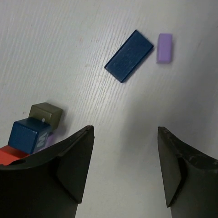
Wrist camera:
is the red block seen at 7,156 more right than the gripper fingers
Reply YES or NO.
NO
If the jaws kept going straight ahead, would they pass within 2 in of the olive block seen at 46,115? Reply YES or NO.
NO
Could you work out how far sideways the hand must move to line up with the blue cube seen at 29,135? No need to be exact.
left: 10 cm
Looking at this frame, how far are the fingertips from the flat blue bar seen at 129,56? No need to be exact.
11 cm
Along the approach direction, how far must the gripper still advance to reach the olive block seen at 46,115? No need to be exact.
5 cm
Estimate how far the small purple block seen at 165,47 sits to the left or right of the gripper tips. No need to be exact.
right: 4 cm
